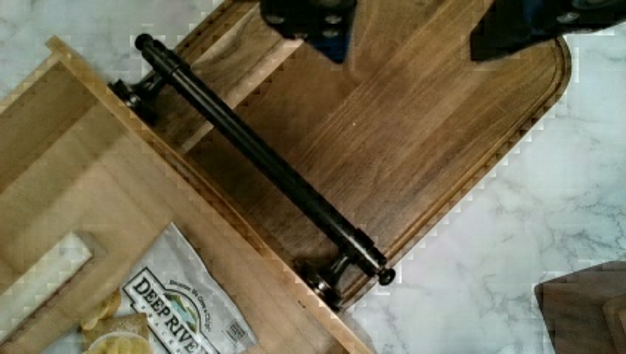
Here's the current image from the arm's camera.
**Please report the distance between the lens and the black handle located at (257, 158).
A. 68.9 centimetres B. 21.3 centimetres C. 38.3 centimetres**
C.

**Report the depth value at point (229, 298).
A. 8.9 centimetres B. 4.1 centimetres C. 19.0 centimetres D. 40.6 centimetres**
D.

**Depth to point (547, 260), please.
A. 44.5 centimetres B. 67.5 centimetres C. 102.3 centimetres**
A.

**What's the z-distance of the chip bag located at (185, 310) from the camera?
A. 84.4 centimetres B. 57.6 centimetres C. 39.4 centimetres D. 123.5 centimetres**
C.

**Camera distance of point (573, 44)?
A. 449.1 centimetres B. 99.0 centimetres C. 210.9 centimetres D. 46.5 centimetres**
D.

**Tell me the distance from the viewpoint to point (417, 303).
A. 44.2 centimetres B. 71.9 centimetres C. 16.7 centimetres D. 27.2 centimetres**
A.

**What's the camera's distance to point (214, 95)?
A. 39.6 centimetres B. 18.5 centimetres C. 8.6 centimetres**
A.

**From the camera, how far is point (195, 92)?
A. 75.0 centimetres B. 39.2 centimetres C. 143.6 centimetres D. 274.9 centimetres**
B.

